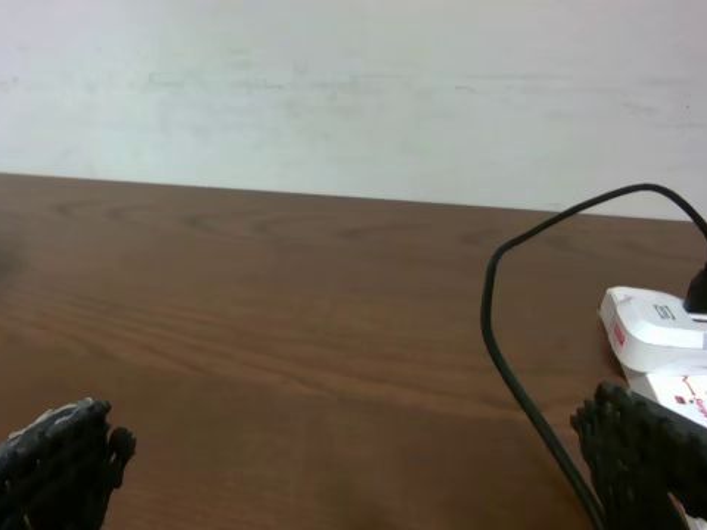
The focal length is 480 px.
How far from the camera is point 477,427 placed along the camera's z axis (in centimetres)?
30.6

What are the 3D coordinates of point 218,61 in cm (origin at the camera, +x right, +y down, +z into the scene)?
(-16.2, -24.6, 56.6)

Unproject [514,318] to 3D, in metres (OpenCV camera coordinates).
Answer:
(0.133, 0.045, 0.401)

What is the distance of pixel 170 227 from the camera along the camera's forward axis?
559mm

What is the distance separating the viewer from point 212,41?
557 mm

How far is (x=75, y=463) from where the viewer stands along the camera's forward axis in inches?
3.13

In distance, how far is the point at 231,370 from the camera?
35.1cm

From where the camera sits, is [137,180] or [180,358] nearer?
[180,358]

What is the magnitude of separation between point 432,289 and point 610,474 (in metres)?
0.35

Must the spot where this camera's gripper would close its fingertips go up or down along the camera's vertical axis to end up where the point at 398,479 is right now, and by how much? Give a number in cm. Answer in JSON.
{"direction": "down", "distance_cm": 8.8}

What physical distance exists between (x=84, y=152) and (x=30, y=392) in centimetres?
44.9

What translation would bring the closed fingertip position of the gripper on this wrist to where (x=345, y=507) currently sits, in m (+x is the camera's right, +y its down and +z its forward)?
(0.000, 0.097, 0.164)

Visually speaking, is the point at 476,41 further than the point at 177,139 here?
No

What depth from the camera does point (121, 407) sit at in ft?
1.05

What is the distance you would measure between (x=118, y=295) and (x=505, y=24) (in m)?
0.47

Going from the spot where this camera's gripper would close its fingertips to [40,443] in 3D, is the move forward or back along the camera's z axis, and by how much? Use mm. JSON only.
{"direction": "back", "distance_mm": 21}

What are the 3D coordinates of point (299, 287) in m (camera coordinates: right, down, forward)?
(-0.050, 0.021, 0.445)

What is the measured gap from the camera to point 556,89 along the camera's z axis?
52.7 centimetres

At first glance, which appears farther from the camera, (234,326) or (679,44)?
(679,44)

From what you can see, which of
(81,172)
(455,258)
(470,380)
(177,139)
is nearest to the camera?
(470,380)

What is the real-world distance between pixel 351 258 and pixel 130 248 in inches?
9.67

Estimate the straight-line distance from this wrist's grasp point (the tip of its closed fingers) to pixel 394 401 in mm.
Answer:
239

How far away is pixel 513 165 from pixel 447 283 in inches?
8.39

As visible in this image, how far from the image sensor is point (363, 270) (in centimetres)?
47.0

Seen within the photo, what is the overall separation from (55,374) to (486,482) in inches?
12.23

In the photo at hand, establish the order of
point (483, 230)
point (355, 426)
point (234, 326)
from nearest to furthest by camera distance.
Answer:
point (355, 426) < point (234, 326) < point (483, 230)

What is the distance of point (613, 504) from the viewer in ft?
0.29
